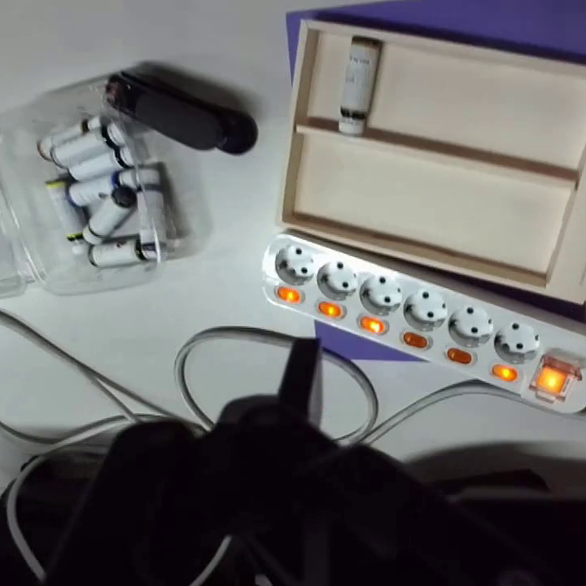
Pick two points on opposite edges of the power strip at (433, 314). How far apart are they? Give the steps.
Real span ~ 7.8 cm
Edge pixels: (418, 357), (446, 278)
Span in pixels = sqrt((446 - 418)**2 + (357 - 278)**2) = 84 px
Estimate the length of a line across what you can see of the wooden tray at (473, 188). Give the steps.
Real span ~ 18.4 cm
Edge pixels: (439, 267), (481, 48)
Span in pixels = sqrt((481 - 439)**2 + (267 - 48)**2) = 223 px
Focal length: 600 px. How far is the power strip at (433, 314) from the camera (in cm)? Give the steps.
Distance from the camera = focal length * real span / span in pixels = 600 * 7.8 / 84 = 55.7 cm
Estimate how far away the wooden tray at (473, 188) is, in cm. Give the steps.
Distance from the camera = focal length * real span / span in pixels = 600 * 18.4 / 223 = 49.5 cm
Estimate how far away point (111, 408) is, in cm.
69.5
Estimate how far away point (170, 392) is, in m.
0.668
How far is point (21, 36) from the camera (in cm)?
58.4
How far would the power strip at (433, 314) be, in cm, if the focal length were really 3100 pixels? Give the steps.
Distance from the camera = focal length * real span / span in pixels = 3100 * 7.8 / 84 = 287.9 cm
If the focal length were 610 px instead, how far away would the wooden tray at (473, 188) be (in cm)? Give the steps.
Distance from the camera = focal length * real span / span in pixels = 610 * 18.4 / 223 = 50.3 cm
